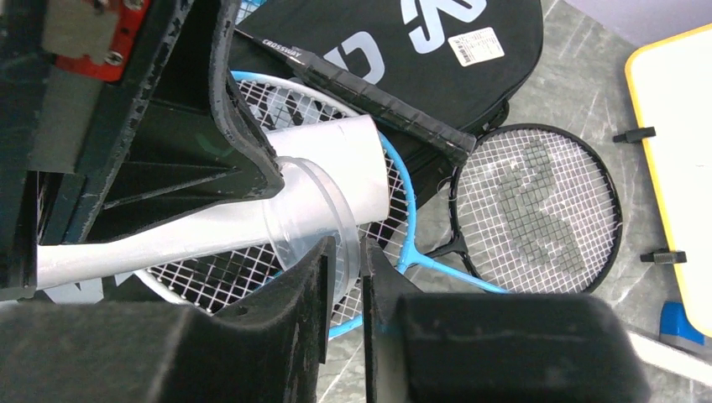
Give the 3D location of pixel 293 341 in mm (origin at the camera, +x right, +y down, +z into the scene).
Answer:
(-12, 25, 65)

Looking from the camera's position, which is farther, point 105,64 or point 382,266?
point 382,266

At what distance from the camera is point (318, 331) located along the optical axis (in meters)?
0.102

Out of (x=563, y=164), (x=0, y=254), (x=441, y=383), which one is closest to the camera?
(x=441, y=383)

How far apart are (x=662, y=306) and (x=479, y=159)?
30.2 cm

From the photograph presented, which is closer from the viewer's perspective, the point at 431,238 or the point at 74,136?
the point at 74,136

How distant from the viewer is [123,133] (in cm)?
7.2

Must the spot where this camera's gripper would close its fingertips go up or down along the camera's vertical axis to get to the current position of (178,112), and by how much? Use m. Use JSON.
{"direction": "up", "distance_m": 0.042}

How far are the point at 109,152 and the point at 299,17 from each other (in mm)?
297

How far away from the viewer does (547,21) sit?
458 mm

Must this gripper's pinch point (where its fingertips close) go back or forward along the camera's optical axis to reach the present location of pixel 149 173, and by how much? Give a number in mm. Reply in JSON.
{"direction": "back", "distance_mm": 39}

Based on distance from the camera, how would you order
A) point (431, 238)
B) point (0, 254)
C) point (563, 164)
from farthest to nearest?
point (563, 164)
point (431, 238)
point (0, 254)

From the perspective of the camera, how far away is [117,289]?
9.77 inches

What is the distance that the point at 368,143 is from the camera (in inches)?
7.68

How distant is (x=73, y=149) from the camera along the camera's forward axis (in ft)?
0.224

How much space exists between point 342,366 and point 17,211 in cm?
27.8

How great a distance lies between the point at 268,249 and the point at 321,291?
0.172 m

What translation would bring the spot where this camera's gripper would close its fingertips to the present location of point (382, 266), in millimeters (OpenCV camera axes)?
(12, 1, -41)

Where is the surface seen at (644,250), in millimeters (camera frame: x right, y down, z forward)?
(346, 62, 442)

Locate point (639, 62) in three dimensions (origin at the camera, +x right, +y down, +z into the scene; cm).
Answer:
(34.6, -17.1, 45.0)

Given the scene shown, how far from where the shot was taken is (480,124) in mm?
369

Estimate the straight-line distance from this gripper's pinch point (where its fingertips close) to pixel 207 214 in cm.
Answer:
8.4

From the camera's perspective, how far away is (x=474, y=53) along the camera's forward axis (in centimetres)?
37.8

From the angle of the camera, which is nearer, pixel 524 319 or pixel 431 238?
pixel 524 319

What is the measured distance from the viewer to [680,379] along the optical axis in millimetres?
421

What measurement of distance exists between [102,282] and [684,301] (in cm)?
57.4

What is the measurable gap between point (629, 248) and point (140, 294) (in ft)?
1.673
